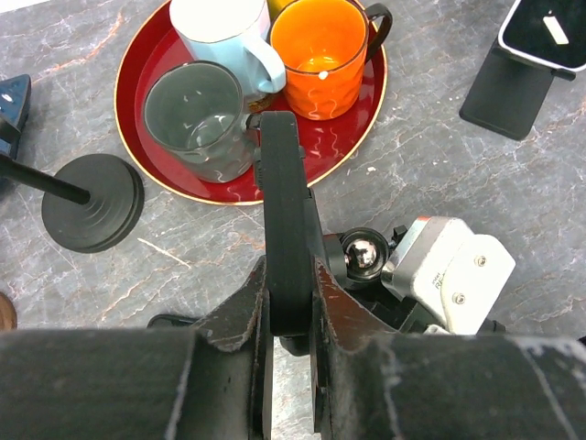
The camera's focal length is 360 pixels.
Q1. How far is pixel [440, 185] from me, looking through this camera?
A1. It's roughly 36 centimetres from the lens.

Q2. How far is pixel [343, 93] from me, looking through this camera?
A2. It's roughly 34 centimetres from the lens.

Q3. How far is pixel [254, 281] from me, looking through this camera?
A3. It's roughly 11 centimetres from the lens.

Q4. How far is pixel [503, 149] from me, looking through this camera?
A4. It's roughly 36 centimetres from the lens.

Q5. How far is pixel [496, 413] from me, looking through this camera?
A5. It's roughly 3 centimetres from the lens.

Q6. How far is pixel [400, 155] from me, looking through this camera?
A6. It's roughly 37 centimetres from the lens.

